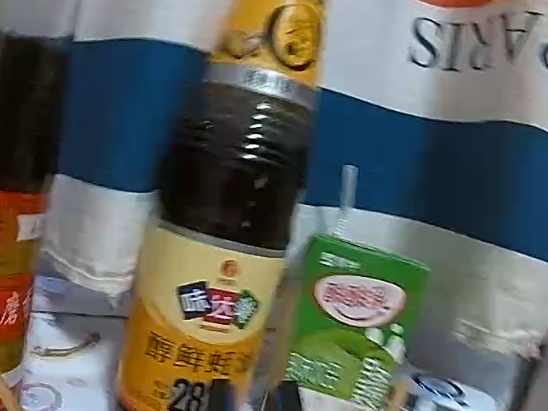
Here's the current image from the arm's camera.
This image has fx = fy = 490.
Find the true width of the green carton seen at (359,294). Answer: 6.0 centimetres
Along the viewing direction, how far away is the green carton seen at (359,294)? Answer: 24.7 centimetres
